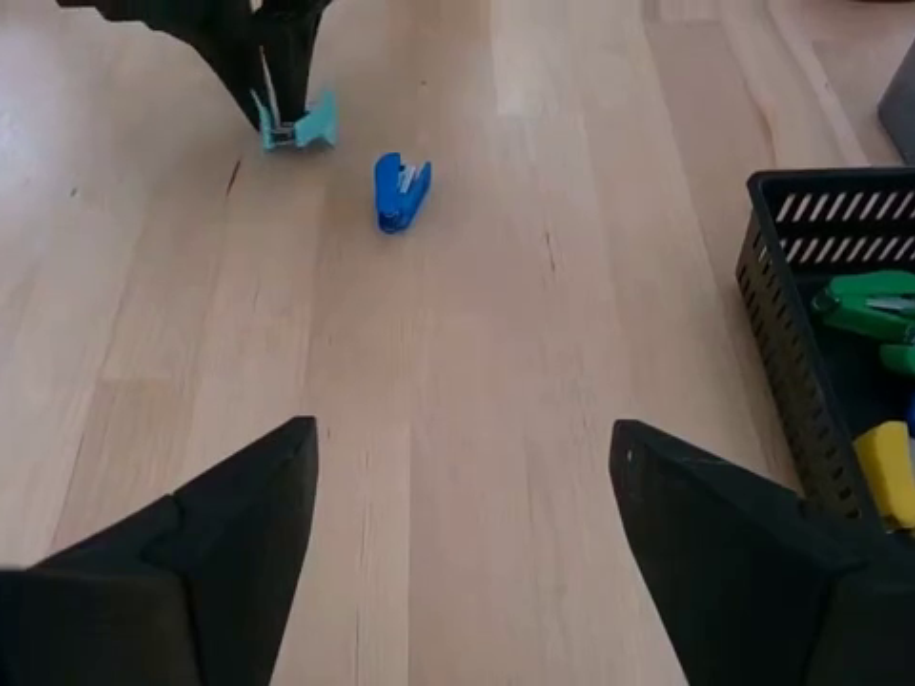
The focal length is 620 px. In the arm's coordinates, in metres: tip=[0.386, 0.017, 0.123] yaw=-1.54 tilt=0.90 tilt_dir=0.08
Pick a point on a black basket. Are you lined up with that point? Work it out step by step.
Black basket: pixel (854, 220)
Where the gripper would land, going straight down: (467, 585)
Error right in the picture ≈ 0.168 m
Error up in the picture ≈ 0.137 m
Picture right, in the arm's axes = (cos(yaw), sin(yaw)) = (cos(-1.54), sin(-1.54)) = (0.031, -1.000)
Picture up, in the arm's axes = (-sin(yaw), cos(yaw)) = (1.000, 0.031)
Move = error right × picture right + error up × picture up = 0.168 × (0.031, -1.000) + 0.137 × (1.000, 0.031) = (0.142, -0.164) m
New position = tip + move = (0.386, 0.017) + (0.142, -0.164) = (0.528, -0.147) m
Length of the move = √(0.142² + (-0.164)²) = 0.217 m
Lined up (within 0.02 m)? 0.217 ≥ 0.02, so no
